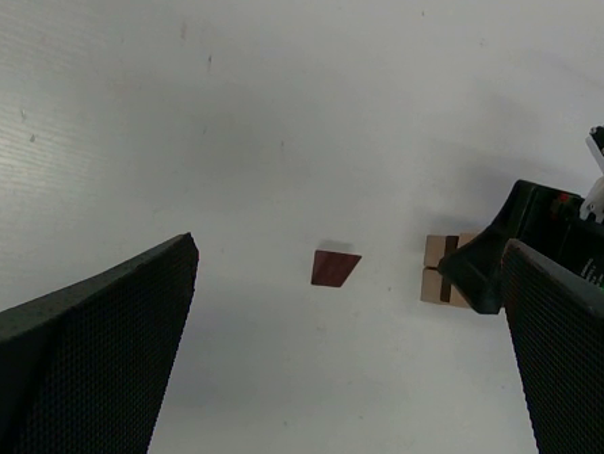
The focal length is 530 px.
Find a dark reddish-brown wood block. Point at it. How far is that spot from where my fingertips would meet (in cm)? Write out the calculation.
Where the fingertips would meet: at (345, 244), depth ≈ 14.9 cm
Dark reddish-brown wood block: at (333, 266), depth ≈ 44.4 cm
Forward = object depth − fingertip depth = 44.4 − 14.9 = 29.5 cm
Right of the fingertips ≈ -2.1 cm
Down from the fingertips ≈ 5.4 cm
Straight-line distance = √(forward² + right² + down²) = √(29.5² + (-2.1)² + 5.4²) = 30.1 cm
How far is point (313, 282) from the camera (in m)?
0.442
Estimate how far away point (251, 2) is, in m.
0.427
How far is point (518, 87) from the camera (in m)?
0.595
